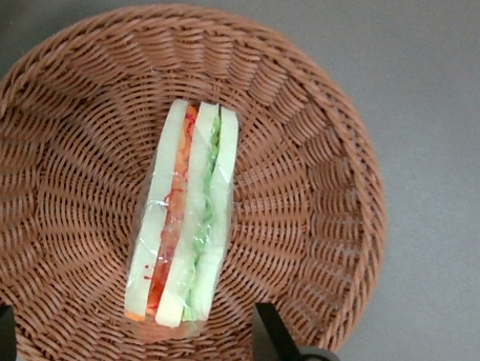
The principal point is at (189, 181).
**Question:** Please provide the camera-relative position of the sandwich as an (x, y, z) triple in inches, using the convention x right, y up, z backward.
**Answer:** (-0.1, -1.1, -9.0)

